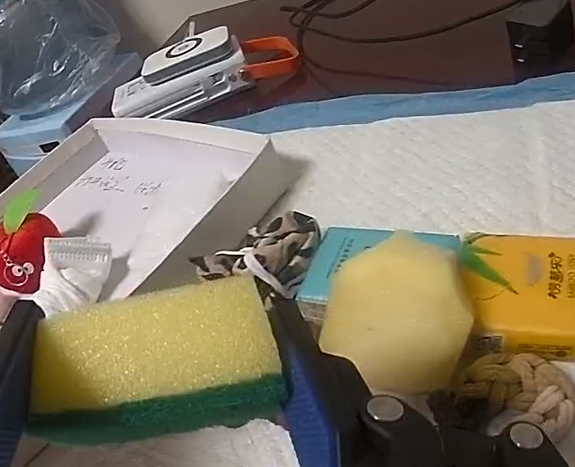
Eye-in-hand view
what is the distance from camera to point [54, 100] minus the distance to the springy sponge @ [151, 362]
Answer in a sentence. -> Depth-wise, point [54, 100] exceeds the springy sponge @ [151, 362] by 68.0 cm.
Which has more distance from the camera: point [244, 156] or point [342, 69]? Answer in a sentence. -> From the camera's viewpoint, the farther of point [342, 69] and point [244, 156] is point [342, 69].
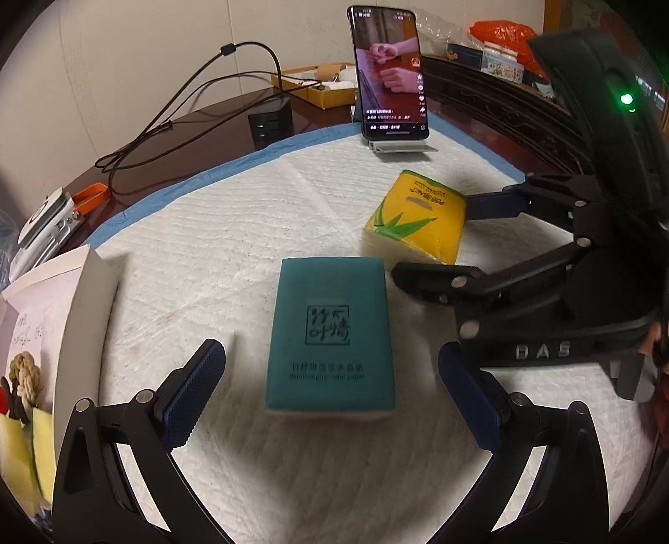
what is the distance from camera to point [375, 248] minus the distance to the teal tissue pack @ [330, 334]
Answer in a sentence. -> Depth-wise, point [375, 248] exceeds the teal tissue pack @ [330, 334] by 4.0 cm.
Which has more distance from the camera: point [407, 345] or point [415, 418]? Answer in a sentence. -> From the camera's viewpoint, the farther of point [415, 418] and point [407, 345] is point [407, 345].
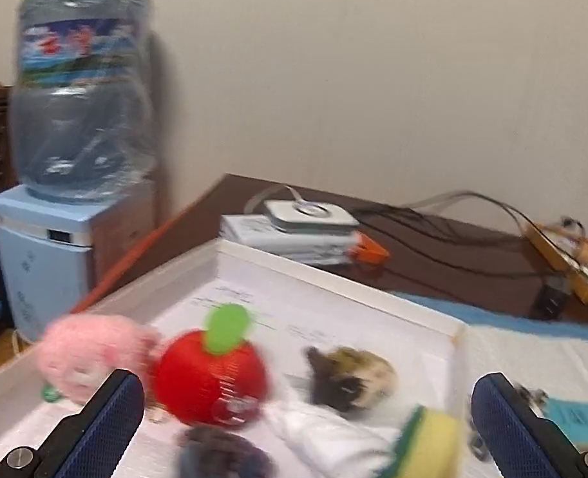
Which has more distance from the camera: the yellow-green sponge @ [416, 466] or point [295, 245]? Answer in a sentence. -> From the camera's viewpoint, the farther of point [295, 245] and the yellow-green sponge @ [416, 466] is point [295, 245].
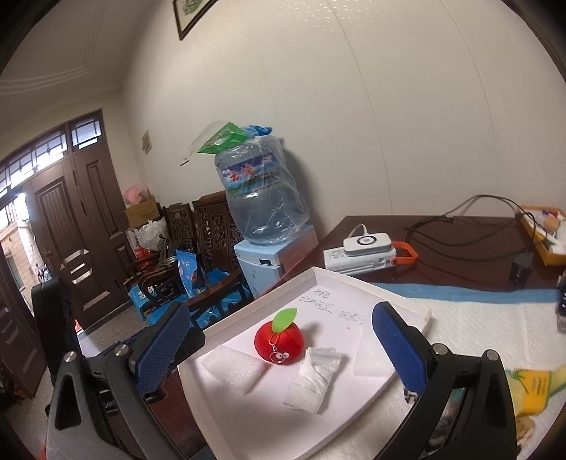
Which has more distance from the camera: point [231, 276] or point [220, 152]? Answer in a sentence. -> From the camera's viewpoint, the farther of point [220, 152] and point [231, 276] is point [231, 276].
